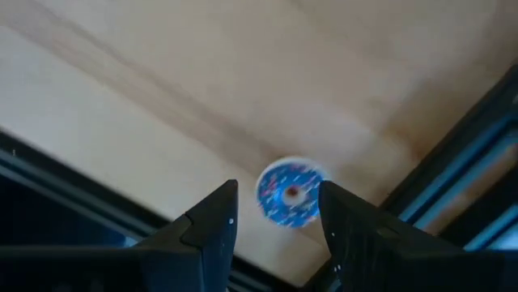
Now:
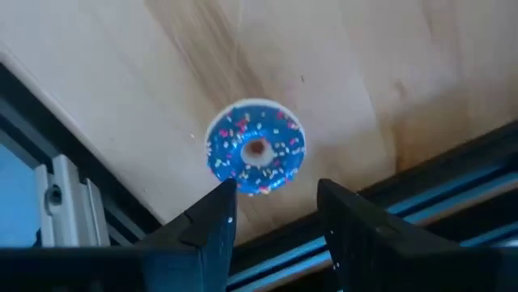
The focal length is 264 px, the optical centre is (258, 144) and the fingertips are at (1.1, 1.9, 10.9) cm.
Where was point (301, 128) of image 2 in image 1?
[315, 166]
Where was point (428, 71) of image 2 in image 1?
[392, 82]
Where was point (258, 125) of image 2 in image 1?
[283, 179]
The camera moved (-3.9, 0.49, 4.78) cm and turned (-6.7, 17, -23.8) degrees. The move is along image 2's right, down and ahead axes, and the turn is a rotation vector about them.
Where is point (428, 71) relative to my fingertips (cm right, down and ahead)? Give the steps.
Same point in image 1: (392, 82)
Lens distortion: small
Without the rotation = (392, 82) rotated by (6.7, -17, 23.8) degrees = (326, 98)
Parallax in x = 326 - 428 = -102 px
Pixels from centre = 326 - 258 = 68 px
Depth = (focal length × move right - pixels from centre × move ahead) / parallax = (264 × (-3.9) - 68 × 4.78) / (-102) = (-1029.6 - 325.04) / (-102) = -1354.64 / (-102) = 13.3 cm
Right of the camera = (x - centre x) × depth / focal length = (428 - 258) × 13.3 / 264 = 8.6 cm
Down from the camera = (y - centre y) × depth / focal length = (71 - 144) × 13.3 / 264 = -3.7 cm
Offset = (right, down, depth) - fingertips = (8.6, -3.7, 13.3) - (1.1, 1.9, 10.9) = (7.5, -5.6, 2.4) cm
Between the fingers? no
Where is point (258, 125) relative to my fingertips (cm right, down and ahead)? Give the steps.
Same point in image 1: (283, 179)
Lens distortion: small
Without the rotation = (283, 179) rotated by (6.7, -17, 23.8) degrees = (196, 140)
Parallax in x = 196 - 258 = -62 px
Pixels from centre = 196 - 258 = -62 px
Depth = (focal length × move right - pixels from centre × move ahead) / parallax = (264 × (-3.9) - (-62) × 4.78) / (-62) = (-1029.6 - (-296.36)) / (-62) = -733.24 / (-62) = 11.8 cm
Right of the camera = (x - centre x) × depth / focal length = (258 - 258) × 11.8 / 264 = 0.0 cm
Down from the camera = (y - centre y) × depth / focal length = (125 - 144) × 11.8 / 264 = -0.8 cm
Offset = (right, down, depth) - fingertips = (0.0, -0.8, 11.8) - (1.1, 1.9, 10.9) = (-1.1, -2.7, 0.9) cm
Between the fingers? no
